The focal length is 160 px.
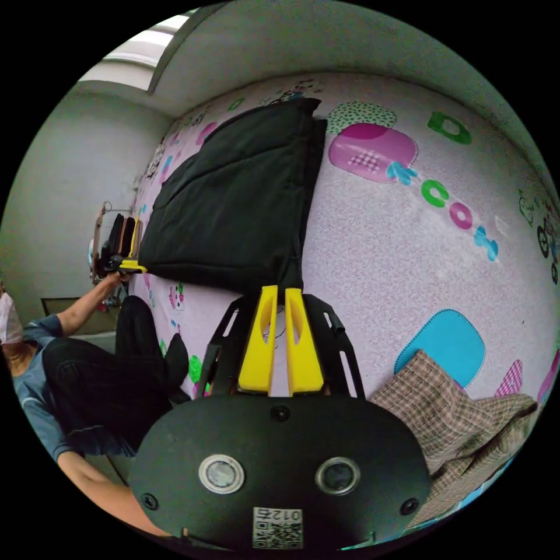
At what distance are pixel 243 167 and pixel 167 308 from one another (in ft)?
1.704

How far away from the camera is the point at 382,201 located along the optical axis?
18.3 centimetres

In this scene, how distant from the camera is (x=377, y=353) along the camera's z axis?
0.187m

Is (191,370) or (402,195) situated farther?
(191,370)

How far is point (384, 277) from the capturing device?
7.30 inches

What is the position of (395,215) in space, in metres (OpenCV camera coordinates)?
(0.152, -0.092, 0.175)

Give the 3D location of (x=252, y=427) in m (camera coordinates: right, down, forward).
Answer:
(-0.009, 0.044, 0.039)

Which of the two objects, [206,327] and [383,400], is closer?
[383,400]

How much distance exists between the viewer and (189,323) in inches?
16.48

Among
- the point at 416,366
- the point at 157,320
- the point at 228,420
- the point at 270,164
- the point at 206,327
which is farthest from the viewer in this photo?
the point at 157,320

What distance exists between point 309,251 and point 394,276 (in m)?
0.125

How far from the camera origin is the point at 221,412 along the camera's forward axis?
4.2 centimetres

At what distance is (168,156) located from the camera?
0.711 m

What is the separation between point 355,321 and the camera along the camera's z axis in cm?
20.5

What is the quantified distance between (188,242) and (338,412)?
32.8cm

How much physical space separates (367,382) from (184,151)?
105.4 cm

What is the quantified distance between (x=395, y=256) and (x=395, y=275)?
2.3 centimetres

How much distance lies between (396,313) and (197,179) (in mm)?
420

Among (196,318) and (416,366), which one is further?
(196,318)

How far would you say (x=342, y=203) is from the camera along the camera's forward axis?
0.698 ft

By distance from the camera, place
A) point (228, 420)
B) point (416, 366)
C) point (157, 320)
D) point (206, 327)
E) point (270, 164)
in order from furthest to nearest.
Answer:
point (157, 320)
point (206, 327)
point (270, 164)
point (416, 366)
point (228, 420)

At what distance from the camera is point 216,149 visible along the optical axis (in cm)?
25.9

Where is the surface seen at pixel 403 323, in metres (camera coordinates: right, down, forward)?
(0.155, 0.049, 0.170)
